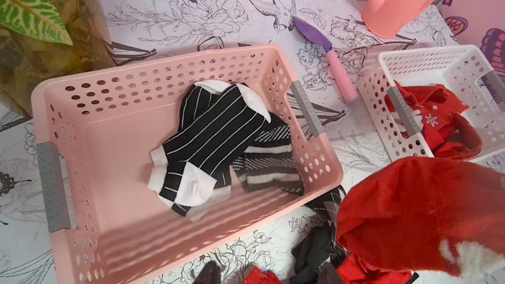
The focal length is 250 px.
> Which side edge, left or right, could the pink handle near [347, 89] reach only after the longer sideways trip?
Left
> In the camera image, with column numbers increasing leftward, does the pink handle have a smaller or larger column number than the gripper?
Smaller
